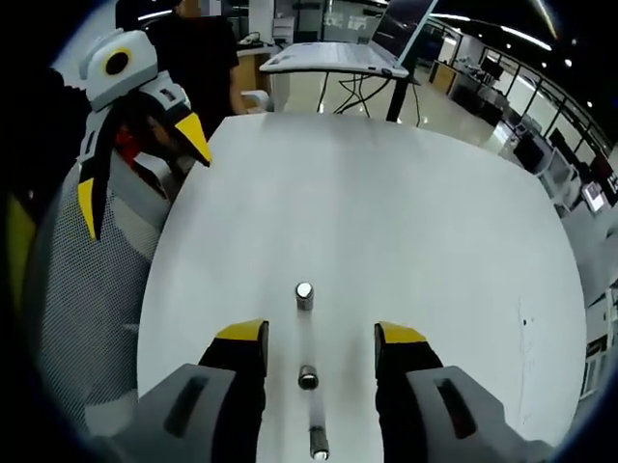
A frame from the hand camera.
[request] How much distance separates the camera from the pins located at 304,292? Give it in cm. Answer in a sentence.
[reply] The camera is 15.9 centimeters from the pins located at 304,292.
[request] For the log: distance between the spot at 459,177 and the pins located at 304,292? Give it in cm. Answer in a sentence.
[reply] The distance is about 39.2 centimeters.
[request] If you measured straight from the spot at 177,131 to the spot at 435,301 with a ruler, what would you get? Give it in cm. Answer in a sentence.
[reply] It's about 31.4 centimeters.
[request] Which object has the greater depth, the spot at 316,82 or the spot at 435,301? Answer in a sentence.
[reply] That's the spot at 316,82.
